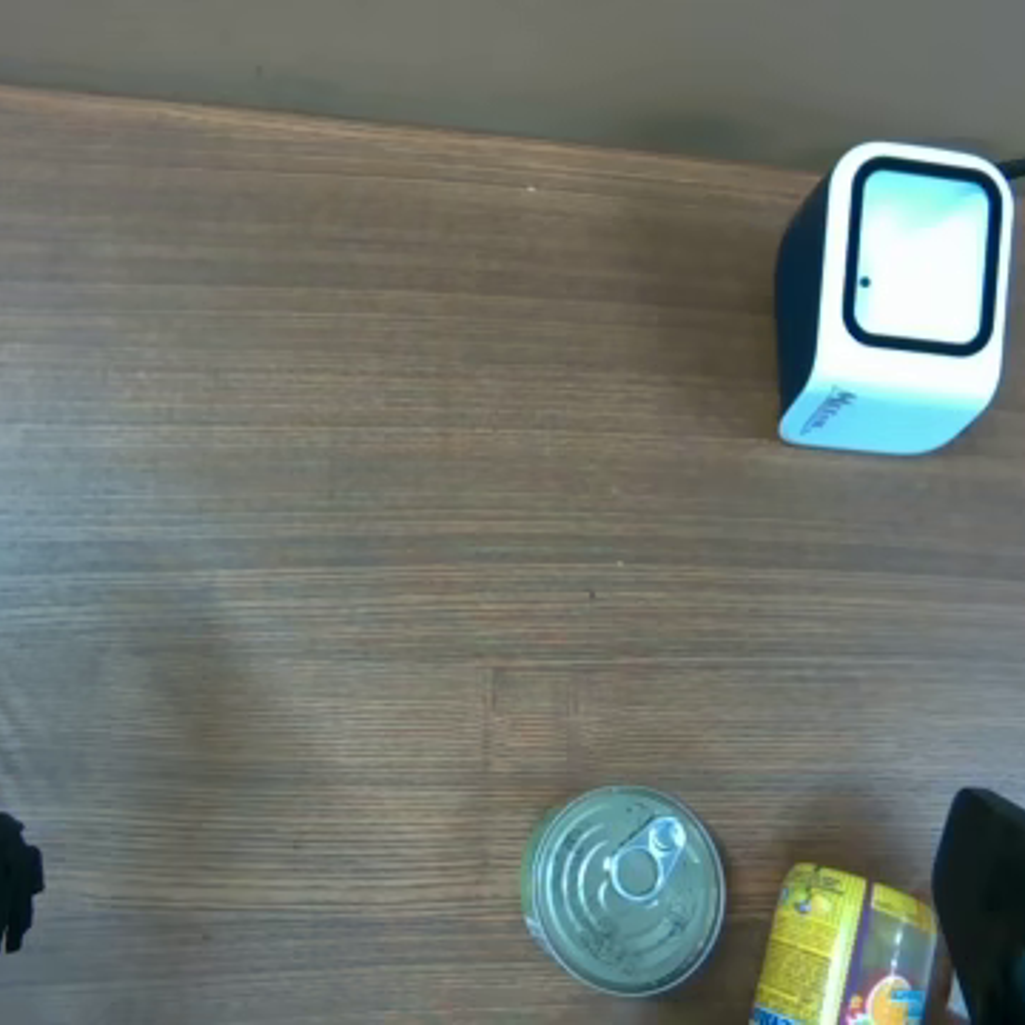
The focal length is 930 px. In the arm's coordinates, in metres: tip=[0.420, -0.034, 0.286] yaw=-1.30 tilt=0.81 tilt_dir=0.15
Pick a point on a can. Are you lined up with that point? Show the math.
Can: pixel (624, 892)
Going straight down, the gripper lands at: (381, 842)
Error right in the picture ≈ 0.091 m
Error up in the picture ≈ -0.018 m
Picture right, in the arm's axes = (cos(yaw), sin(yaw)) = (cos(-1.30), sin(-1.30)) = (0.267, -0.964)
Picture up, in the arm's axes = (-sin(yaw), cos(yaw)) = (0.964, 0.267)
Move = error right * picture right + error up * picture up = 0.091 * (0.267, -0.964) + (-0.018) * (0.964, 0.267) = (0.007, -0.093) m
Target = tip + move = (0.420, -0.034) + (0.007, -0.093) = (0.427, -0.127) m
Distance to move = sqrt(0.007^2 + (-0.093)^2) = 0.093 m
Lined up (within 0.02 m)? 0.093 >= 0.02, so no
